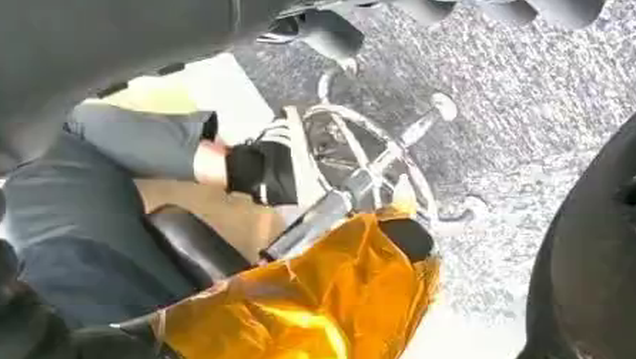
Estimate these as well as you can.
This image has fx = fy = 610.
* **pixel x=601, y=311 depth from viewpoint:** 7.9 cm
* **camera range to pixel x=599, y=61:** 76.2 cm
* **3D distance between pixel x=583, y=69 and pixel x=601, y=311:** 79.6 cm
